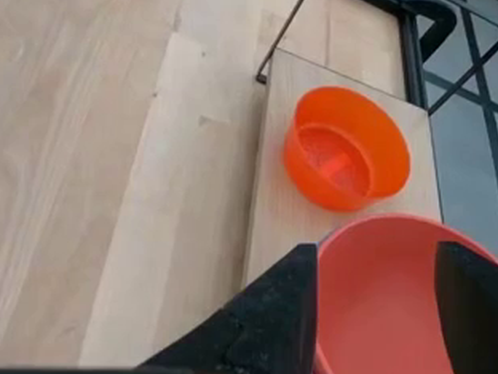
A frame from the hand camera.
estimated depth of the orange bowl at (345, 147): 50.0 cm
width of the orange bowl at (345, 147) in scene: 11.6 cm
